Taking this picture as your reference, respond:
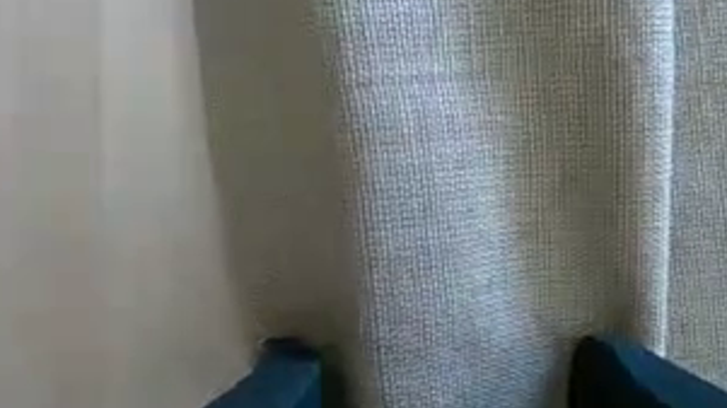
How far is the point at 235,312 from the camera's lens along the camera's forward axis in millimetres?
105

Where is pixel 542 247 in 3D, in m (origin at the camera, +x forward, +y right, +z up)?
(0.100, 0.023, -0.006)

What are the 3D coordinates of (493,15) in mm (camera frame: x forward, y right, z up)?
(98, 16, 23)

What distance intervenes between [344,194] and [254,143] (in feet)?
0.045

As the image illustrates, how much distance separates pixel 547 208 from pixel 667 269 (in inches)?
0.70

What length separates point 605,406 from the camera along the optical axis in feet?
0.319

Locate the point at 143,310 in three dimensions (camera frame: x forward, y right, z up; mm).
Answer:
(106, -29, -14)

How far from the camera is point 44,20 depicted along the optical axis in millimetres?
105

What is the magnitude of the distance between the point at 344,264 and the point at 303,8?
0.105ft

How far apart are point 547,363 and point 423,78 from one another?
0.131 feet

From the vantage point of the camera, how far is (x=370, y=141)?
3.82 inches

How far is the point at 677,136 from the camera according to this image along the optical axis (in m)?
0.100

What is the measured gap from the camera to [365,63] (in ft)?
0.318

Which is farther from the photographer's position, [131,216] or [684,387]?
[131,216]

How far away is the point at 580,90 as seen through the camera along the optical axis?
98 millimetres

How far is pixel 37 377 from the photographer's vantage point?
4.27 inches

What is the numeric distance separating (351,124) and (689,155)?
44 millimetres

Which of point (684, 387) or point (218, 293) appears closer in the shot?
point (684, 387)

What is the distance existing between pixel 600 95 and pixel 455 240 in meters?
0.026

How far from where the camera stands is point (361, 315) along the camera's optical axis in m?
0.098
